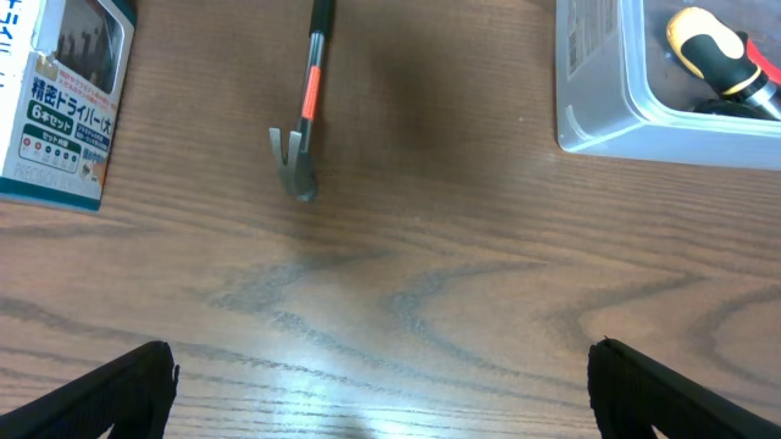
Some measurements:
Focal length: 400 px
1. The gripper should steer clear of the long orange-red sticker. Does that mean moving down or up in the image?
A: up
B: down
B
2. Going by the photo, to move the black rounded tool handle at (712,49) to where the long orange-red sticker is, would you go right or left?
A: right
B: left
B
